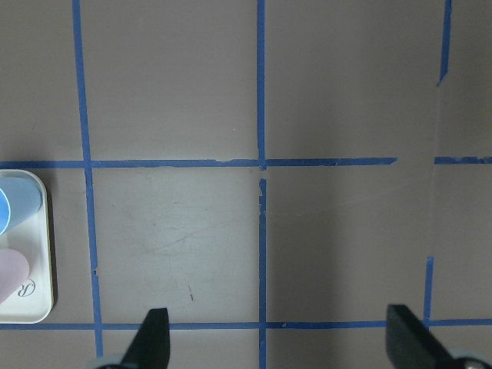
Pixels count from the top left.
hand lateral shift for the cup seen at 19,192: 302 millimeters to the left.
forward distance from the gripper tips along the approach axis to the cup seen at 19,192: 288 millimeters.
